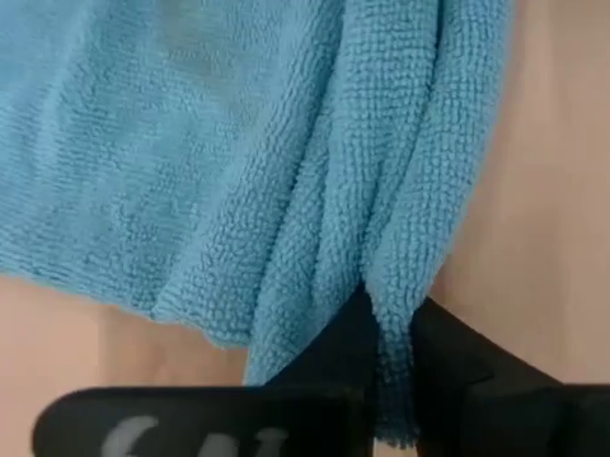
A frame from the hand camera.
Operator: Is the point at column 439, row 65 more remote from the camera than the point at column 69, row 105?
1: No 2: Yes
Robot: 1: No
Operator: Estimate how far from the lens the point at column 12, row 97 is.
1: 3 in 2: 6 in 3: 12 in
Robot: 2: 6 in
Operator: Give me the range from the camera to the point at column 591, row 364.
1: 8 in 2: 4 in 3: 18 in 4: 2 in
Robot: 2: 4 in
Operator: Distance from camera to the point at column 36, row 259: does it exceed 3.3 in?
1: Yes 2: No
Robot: 1: Yes
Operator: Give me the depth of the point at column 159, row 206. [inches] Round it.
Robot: 5 in
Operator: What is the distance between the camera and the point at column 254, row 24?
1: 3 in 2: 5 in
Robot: 2: 5 in
